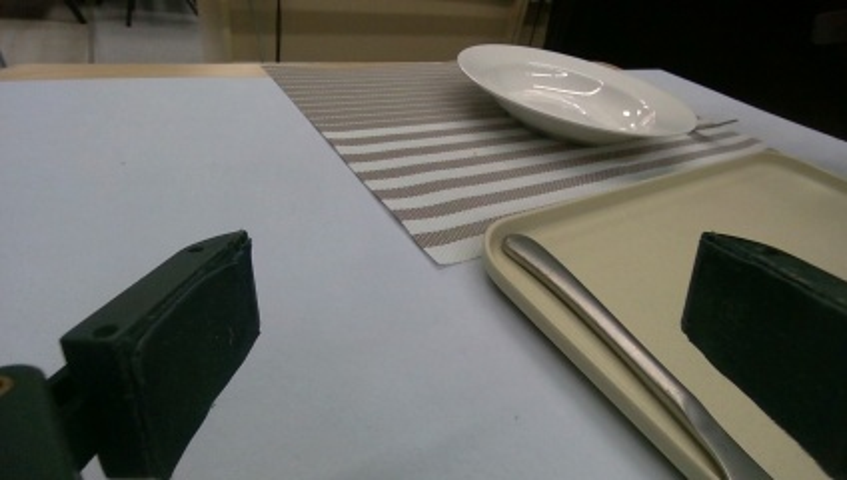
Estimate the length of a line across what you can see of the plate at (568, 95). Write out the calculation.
Actual size ≈ 18.6 cm
Edge pixels: (463, 69), (690, 131)
Apparent size = sqrt((690 - 463)^2 + (131 - 69)^2) = 235 px
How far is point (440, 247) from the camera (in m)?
0.222
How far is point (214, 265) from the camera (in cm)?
7.5
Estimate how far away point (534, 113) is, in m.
0.319
